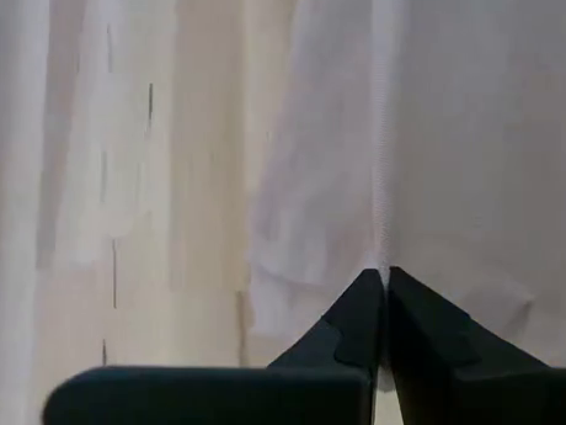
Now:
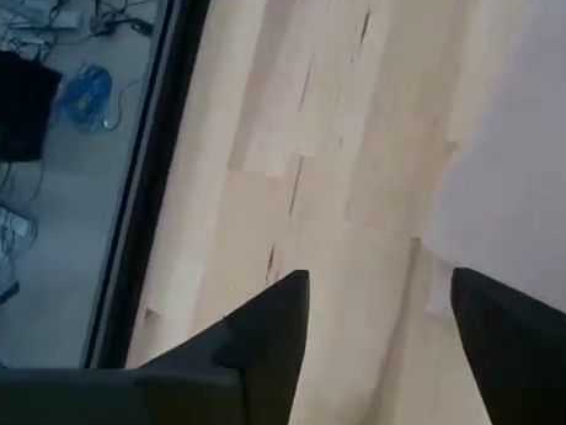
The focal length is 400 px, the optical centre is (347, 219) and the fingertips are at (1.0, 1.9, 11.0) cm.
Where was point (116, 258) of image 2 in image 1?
out of view
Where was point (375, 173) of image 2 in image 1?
[189, 238]
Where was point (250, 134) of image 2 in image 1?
[55, 228]
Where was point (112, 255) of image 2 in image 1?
out of view
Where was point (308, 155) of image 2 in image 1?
[120, 236]
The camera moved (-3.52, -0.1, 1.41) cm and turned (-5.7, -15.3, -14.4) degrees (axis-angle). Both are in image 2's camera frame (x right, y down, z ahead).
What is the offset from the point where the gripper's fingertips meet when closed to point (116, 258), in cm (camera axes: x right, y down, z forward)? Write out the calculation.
Same point in image 1: out of view, so can't triangulate
Depth ≈ 25.9 cm
Right of the camera = (x - centre x) × depth / focal length = (116 - 347) × 25.9 / 400 = -15.0 cm
Down from the camera = (y - centre y) × depth / focal length = (258 - 219) × 25.9 / 400 = 2.5 cm
From the fingertips = (right, down, depth) - fingertips = (-15.0, 2.5, 25.9) - (1.0, 1.9, 11.0) = (-16.0, 0.6, 14.9) cm
Between the fingers? no
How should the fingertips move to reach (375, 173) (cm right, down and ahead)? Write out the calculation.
Same point in image 1: (189, 238)
Lens distortion: small
With the camera's turn undone = (189, 238) rotated by (5.7, 15.3, 14.4) degrees = (307, 174)
Shift in x = 307 - 375 = -68 px
Pixels from centre = 307 - 347 = -40 px
Depth = (focal length × move right - pixels from centre × move ahead) / shift = (400 × (-3.52) - (-40) × 1.41) / (-68) = (-1408 - (-56.4)) / (-68) = -1351.6 / (-68) = 19.9 cm
Right of the camera = (x - centre x) × depth / focal length = (375 - 347) × 19.9 / 400 = 1.4 cm
Down from the camera = (y - centre y) × depth / focal length = (173 - 219) × 19.9 / 400 = -2.3 cm
From the fingertips = (right, down, depth) - fingertips = (1.4, -2.3, 19.9) - (1.0, 1.9, 11.0) = (0.4, -4.2, 8.9) cm
Between the fingers? no
